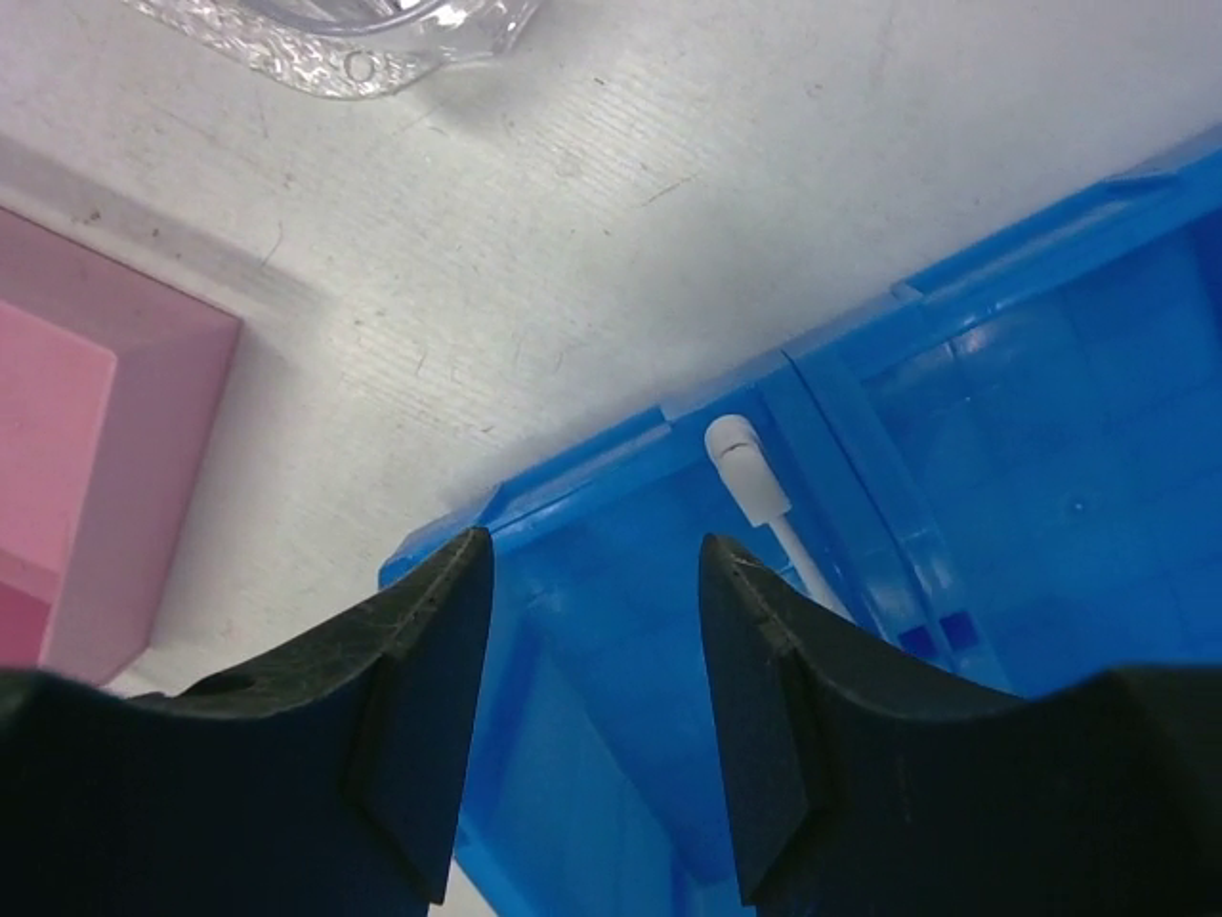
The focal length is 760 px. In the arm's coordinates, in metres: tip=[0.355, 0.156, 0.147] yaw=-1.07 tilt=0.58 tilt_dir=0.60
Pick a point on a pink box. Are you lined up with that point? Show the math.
Pink box: pixel (111, 358)
Where the gripper would land: (622, 396)
Gap right in the image: about -0.149 m
Gap up in the image: about 0.023 m
Image right, in the arm's axes = (cos(yaw), sin(yaw)) = (cos(-1.07), sin(-1.07)) = (0.480, -0.877)
Image up, in the arm's axes = (-sin(yaw), cos(yaw)) = (0.877, 0.480)
Move = gap right * image right + gap up * image up = -0.149 * (0.480, -0.877) + 0.023 * (0.877, 0.480) = (-0.051, 0.142) m
Goal = tip + move = (0.355, 0.156) + (-0.051, 0.142) = (0.304, 0.298) m
Length of the move = sqrt((-0.051)^2 + 0.142^2) = 0.151 m
Lined up (within 0.02 m)? 0.151 >= 0.02, so no
